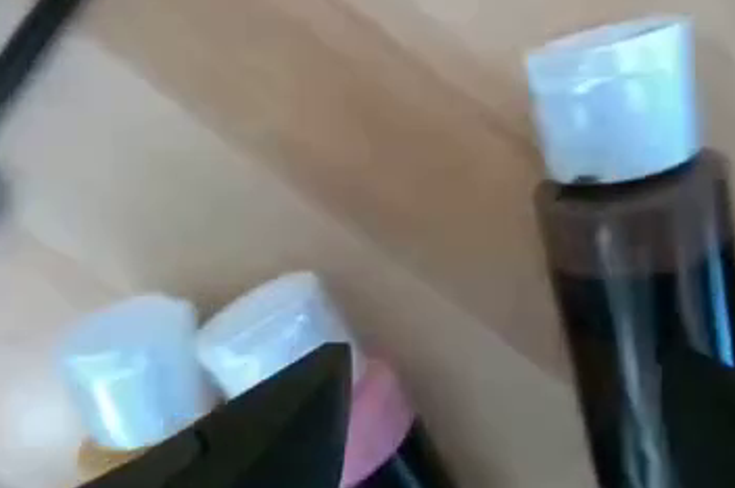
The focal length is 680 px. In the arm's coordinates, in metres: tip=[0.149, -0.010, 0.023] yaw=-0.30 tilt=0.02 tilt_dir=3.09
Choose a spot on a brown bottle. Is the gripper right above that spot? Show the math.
Brown bottle: at (633, 297)
Where the gripper would land: (498, 278)
Error right in the image: about 0.021 m
Error up in the image: about 0.009 m, ignoring height (the point only appears below the landing spot because of the viewpoint)
Image right, in the arm's axes = (cos(yaw), sin(yaw)) = (cos(-0.30), sin(-0.30)) = (0.955, -0.296)
Image up, in the arm's axes = (-sin(yaw), cos(yaw)) = (0.296, 0.955)
Move = error right * image right + error up * image up = 0.021 * (0.955, -0.296) + 0.009 * (0.296, 0.955) = (0.023, 0.002) m
Target = tip + move = (0.149, -0.010) + (0.023, 0.002) = (0.172, -0.008) m
Length of the move = sqrt(0.023^2 + 0.002^2) = 0.023 m
Lined up (within 0.02 m)? 0.023 >= 0.02, so no
